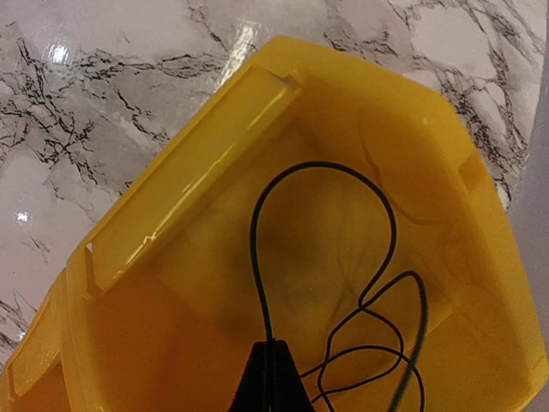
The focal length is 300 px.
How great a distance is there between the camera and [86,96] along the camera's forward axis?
0.12 metres

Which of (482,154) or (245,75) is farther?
(482,154)

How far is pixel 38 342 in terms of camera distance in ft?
0.33

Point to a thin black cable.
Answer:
(322, 165)

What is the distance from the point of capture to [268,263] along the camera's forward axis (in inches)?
5.26

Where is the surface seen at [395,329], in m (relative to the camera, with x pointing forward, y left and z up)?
(0.147, -0.072, -0.071)

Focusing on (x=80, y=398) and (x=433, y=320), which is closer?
(x=80, y=398)

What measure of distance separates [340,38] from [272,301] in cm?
12.7

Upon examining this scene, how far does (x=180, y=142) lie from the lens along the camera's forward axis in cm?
9.0

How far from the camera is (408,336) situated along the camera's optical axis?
0.15 metres

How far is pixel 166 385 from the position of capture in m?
0.09

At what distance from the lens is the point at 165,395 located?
8.3 centimetres

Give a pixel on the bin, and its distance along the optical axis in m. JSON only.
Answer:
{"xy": [181, 164], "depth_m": 0.087}

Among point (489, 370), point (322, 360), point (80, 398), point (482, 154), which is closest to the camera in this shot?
point (80, 398)

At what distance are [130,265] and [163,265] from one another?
4.5cm

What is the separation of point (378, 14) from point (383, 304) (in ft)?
0.48

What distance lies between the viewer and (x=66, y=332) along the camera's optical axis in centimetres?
8.1

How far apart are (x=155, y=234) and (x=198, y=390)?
0.07 meters

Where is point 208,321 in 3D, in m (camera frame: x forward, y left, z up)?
(0.139, 0.030, -0.059)
